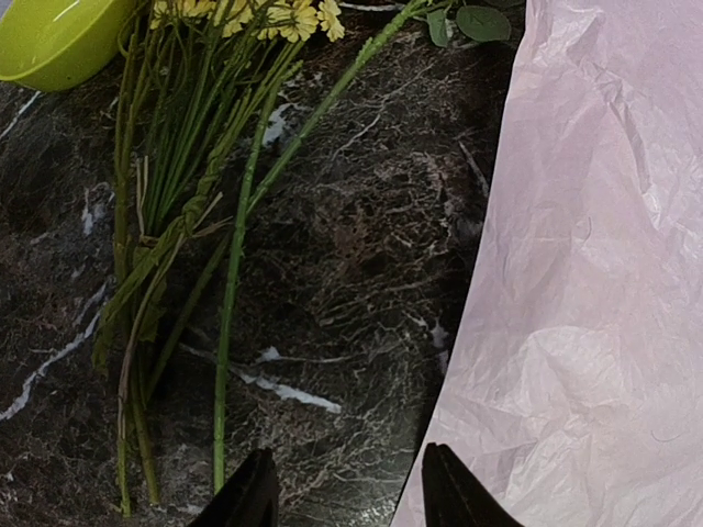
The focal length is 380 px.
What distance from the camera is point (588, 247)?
17.2cm

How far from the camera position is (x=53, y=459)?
16.1cm

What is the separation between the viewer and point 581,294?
0.554ft

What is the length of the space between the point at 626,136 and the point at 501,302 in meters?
0.14

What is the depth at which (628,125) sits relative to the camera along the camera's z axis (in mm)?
181

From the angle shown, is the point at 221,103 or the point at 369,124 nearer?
the point at 221,103

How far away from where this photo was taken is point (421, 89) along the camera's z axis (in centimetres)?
18.4

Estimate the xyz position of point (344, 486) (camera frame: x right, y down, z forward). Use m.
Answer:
(0.001, 0.108, 0.161)

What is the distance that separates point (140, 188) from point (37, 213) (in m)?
0.10

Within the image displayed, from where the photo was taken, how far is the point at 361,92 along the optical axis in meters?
0.18

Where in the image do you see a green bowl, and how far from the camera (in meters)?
(49, 44), 0.179 meters

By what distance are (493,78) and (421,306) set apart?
0.14 metres

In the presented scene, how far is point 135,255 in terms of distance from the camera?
0.15 metres

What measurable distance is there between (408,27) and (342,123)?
78mm

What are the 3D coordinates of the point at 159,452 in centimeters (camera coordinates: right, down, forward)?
(-9.4, 9.7, 16.3)

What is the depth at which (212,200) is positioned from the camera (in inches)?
7.00

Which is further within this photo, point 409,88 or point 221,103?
point 409,88
